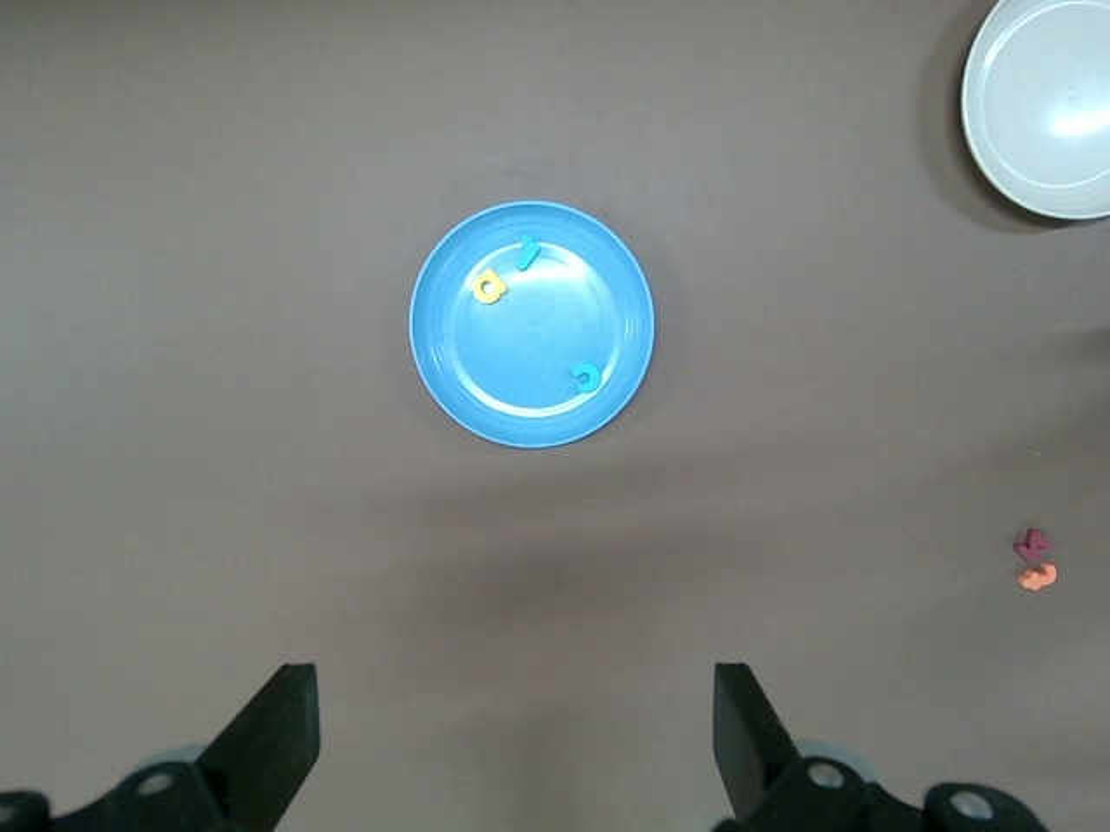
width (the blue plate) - 19.6cm
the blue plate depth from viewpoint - 55.7cm
